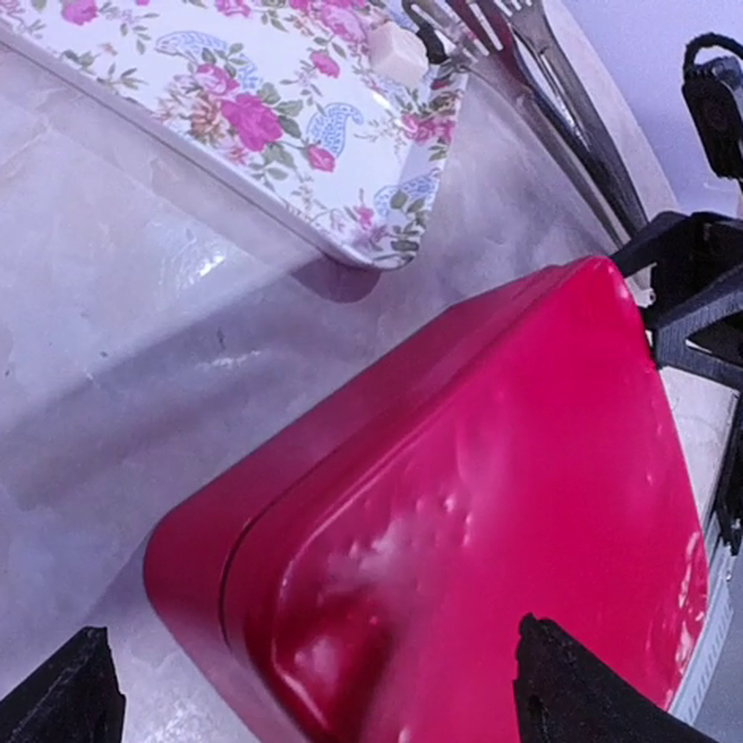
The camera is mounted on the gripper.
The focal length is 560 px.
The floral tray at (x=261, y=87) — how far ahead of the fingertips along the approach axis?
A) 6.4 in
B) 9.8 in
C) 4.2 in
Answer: A
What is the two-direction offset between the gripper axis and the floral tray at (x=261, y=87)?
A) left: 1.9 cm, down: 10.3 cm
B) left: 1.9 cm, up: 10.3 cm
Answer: B
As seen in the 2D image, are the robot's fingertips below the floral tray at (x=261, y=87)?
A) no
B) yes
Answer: B
